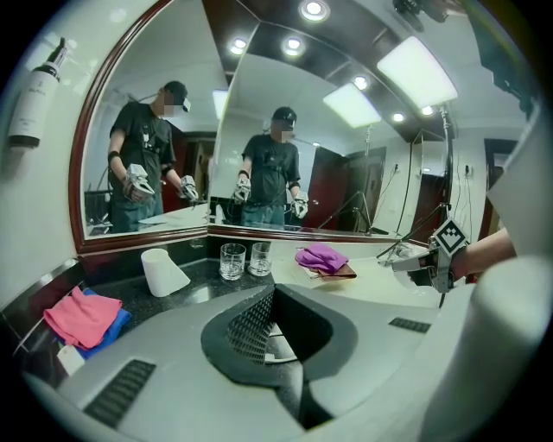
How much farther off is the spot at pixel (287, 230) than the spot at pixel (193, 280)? About 18.6 cm
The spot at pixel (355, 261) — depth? About 63.3 cm
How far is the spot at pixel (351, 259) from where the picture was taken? About 63.8 cm
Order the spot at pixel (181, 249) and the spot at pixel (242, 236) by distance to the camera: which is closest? The spot at pixel (181, 249)
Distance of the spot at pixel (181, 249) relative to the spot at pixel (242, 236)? About 20.8 cm
